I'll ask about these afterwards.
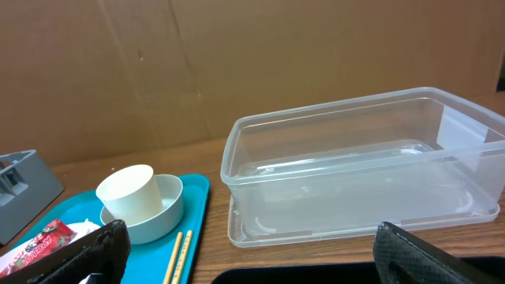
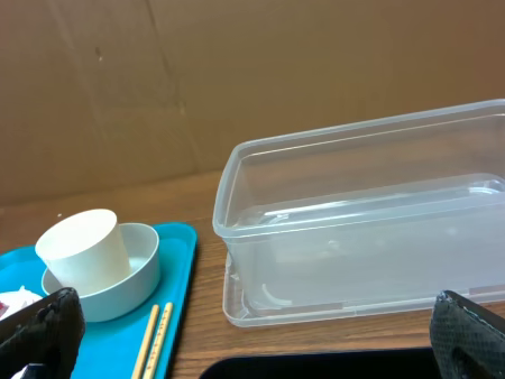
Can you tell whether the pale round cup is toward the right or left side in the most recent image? left
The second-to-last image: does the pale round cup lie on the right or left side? left
